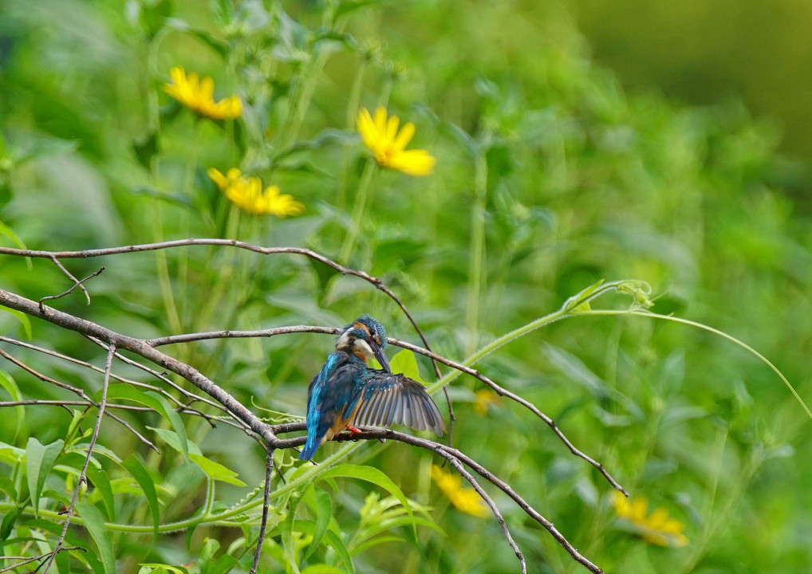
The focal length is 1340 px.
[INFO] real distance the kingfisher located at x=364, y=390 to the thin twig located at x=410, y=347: 9.3 cm
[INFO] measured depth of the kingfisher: 109.8 cm
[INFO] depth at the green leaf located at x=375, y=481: 104.4 cm
